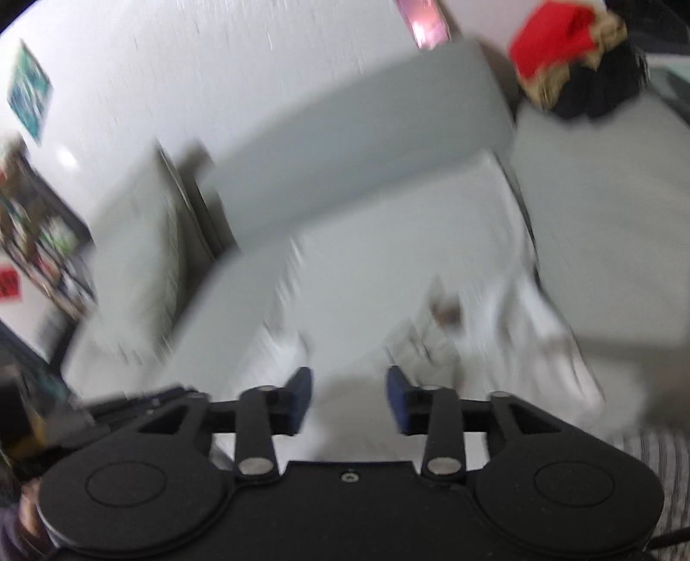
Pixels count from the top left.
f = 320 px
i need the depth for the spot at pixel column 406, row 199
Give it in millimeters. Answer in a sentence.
The camera sees the spot at pixel column 406, row 199 at a depth of 563 millimetres.
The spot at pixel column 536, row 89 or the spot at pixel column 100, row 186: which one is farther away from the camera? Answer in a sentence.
As for the spot at pixel column 536, row 89 and the spot at pixel column 100, row 186, the farther away is the spot at pixel column 100, row 186.
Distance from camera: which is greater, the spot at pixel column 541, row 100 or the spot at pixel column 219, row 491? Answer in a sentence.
Measured from the camera, the farther of the spot at pixel column 541, row 100 and the spot at pixel column 219, row 491 is the spot at pixel column 541, row 100.
